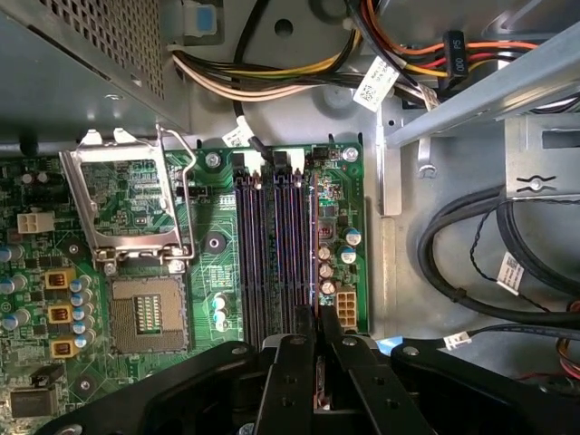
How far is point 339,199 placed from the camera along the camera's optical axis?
7.45 inches

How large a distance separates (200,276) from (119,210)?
0.055m

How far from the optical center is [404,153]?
201 mm

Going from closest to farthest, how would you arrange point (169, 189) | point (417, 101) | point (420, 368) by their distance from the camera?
point (420, 368) < point (169, 189) < point (417, 101)

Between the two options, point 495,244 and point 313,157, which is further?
point 495,244

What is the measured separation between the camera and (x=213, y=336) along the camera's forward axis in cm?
19.3

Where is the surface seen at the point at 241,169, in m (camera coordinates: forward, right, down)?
(0.168, -0.023, -0.025)

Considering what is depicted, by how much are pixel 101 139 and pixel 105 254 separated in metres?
0.059

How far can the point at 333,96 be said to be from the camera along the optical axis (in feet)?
0.643

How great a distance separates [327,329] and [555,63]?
0.348ft

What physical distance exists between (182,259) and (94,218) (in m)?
0.050

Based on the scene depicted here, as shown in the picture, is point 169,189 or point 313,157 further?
point 313,157

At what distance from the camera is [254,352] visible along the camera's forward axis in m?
0.112

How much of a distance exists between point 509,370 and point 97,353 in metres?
0.235

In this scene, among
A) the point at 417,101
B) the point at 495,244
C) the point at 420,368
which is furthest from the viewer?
the point at 495,244

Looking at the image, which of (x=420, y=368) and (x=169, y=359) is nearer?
(x=420, y=368)

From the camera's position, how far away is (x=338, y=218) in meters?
0.188

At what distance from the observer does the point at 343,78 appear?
0.598ft

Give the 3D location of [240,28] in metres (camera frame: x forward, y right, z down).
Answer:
(0.191, -0.027, -0.104)

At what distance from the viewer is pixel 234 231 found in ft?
0.620

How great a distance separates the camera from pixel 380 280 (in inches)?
8.04

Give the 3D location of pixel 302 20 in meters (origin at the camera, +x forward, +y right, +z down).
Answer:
(0.192, 0.006, -0.109)

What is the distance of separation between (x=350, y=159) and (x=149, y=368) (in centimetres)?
15.5
